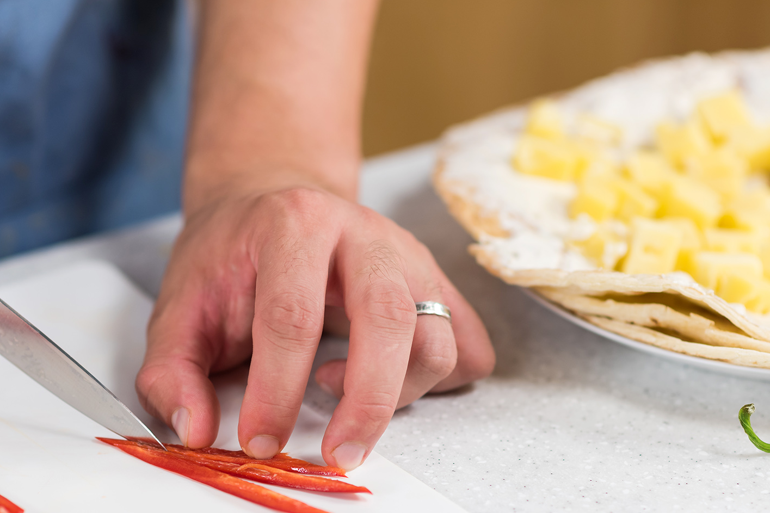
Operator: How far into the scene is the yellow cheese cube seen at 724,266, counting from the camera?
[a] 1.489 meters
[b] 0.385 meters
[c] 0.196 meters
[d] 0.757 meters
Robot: b
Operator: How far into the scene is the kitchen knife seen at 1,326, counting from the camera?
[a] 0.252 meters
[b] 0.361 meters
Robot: b
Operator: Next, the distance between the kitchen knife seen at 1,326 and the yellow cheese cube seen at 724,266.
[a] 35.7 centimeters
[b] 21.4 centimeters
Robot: b
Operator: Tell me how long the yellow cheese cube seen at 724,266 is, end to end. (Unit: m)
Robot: 0.021 meters
